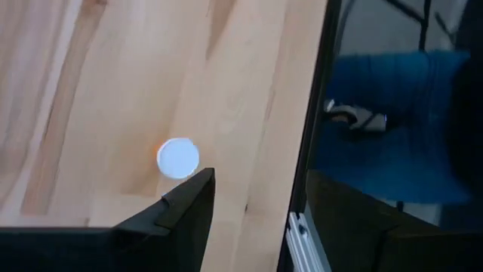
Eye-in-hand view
the upright orange bottle - width ... 2.7 cm
